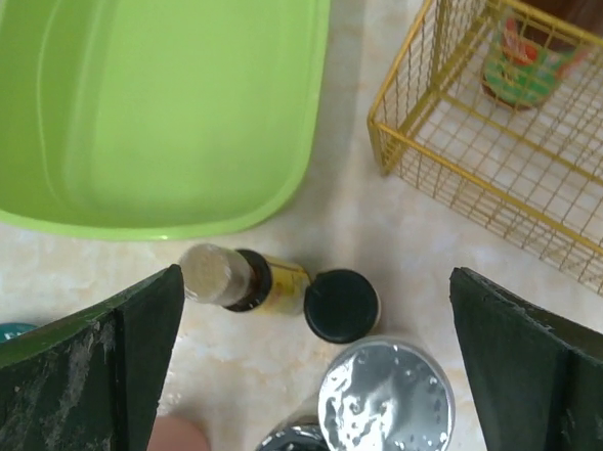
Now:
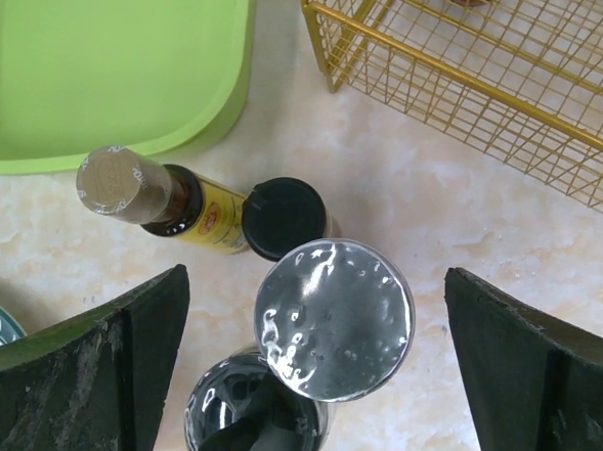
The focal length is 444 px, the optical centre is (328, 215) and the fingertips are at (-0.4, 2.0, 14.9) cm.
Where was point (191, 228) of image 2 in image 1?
[259, 306]
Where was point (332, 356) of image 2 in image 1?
[383, 444]
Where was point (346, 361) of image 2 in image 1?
[395, 450]
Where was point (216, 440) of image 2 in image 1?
out of view
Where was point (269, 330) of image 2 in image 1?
[332, 417]
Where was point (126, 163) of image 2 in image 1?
[218, 260]
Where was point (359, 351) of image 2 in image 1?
[407, 442]
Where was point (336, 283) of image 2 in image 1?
[390, 380]
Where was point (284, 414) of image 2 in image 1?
out of view
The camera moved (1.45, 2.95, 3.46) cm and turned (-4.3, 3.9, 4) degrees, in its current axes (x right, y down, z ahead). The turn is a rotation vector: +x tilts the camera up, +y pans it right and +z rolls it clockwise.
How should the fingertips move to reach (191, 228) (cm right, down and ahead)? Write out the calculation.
In image 1: (259, 306)
Lens distortion: small
Without the rotation = (259, 306) rotated by (4.3, -3.9, -4) degrees = (234, 278)
Parallax in y = 278 - 228 = 50 px
Pixels from centre = 278 - 215 = 63 px
Depth = (focal length * move down - pixels from centre * move ahead) / parallax = (444 * 2.95 - 63 * 3.46) / 50 = (1309.8 - 217.98) / 50 = 1091.82 / 50 = 21.8 cm
Right of the camera = (x - centre x) * depth / focal length = (191 - 328) * 21.8 / 444 = -6.7 cm
Down from the camera = (y - centre y) * depth / focal length = (228 - 215) * 21.8 / 444 = 0.6 cm
From the fingertips = (right, down, depth) - fingertips = (-6.7, 0.6, 21.8) - (-0.4, 2.0, 14.9) = (-6.3, -1.4, 6.9) cm
Would closing now pinch that exact spot? no
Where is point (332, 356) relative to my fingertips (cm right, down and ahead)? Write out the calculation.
In image 1: (383, 444)
Lens distortion: small
Without the rotation = (383, 444) rotated by (4.3, -3.9, -4) degrees = (365, 399)
Parallax in y = 399 - 356 = 43 px
Pixels from centre = 399 - 215 = 184 px
Depth = (focal length * move down - pixels from centre * move ahead) / parallax = (444 * 2.95 - 184 * 3.46) / 43 = (1309.8 - 636.64) / 43 = 673.16 / 43 = 15.7 cm
Right of the camera = (x - centre x) * depth / focal length = (332 - 328) * 15.7 / 444 = 0.1 cm
Down from the camera = (y - centre y) * depth / focal length = (356 - 215) * 15.7 / 444 = 5.0 cm
From the fingertips = (right, down, depth) - fingertips = (0.1, 5.0, 15.7) - (-0.4, 2.0, 14.9) = (0.5, 3.0, 0.8) cm
Would closing now pinch that exact spot? no
